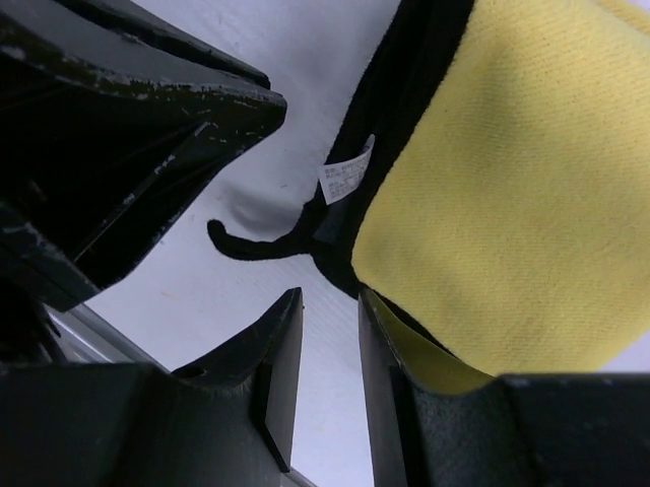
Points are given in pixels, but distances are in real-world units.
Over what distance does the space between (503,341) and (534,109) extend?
0.10m

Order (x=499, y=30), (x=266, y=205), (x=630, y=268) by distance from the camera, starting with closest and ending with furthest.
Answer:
(x=499, y=30), (x=630, y=268), (x=266, y=205)

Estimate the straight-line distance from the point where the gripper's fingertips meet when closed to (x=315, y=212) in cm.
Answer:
4.5

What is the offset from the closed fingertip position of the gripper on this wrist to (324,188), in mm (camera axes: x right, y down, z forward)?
(-2, -42, 6)

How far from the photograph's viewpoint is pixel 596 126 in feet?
0.39

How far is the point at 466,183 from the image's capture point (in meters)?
0.15

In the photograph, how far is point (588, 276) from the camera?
15.4 cm

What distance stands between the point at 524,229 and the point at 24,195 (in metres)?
0.15

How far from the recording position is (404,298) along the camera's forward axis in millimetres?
185

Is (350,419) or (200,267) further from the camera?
(350,419)

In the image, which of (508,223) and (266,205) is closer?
(508,223)

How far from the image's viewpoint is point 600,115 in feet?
0.38

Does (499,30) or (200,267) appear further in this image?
(200,267)

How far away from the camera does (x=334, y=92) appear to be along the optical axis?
170 millimetres

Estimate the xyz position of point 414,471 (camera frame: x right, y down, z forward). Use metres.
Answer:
(0.013, 0.034, 0.061)

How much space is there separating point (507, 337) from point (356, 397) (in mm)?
107

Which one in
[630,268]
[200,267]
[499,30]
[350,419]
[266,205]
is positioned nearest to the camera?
[499,30]

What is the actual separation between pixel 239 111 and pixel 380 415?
85 millimetres

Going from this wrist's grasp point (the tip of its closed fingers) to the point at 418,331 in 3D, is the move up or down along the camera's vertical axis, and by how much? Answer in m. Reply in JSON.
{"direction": "down", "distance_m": 0.020}

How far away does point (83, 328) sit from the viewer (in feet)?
0.89

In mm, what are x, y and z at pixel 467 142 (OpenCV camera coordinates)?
(48, -38, 141)

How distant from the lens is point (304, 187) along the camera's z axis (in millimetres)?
191

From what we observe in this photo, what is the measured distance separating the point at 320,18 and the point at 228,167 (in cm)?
7.9

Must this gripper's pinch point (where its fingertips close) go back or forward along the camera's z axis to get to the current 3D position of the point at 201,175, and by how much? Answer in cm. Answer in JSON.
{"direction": "back", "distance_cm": 2.9}

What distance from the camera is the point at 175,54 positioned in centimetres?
9.2

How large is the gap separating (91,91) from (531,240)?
150 mm

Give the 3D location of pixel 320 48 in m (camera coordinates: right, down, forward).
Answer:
(-0.005, -0.083, 0.163)
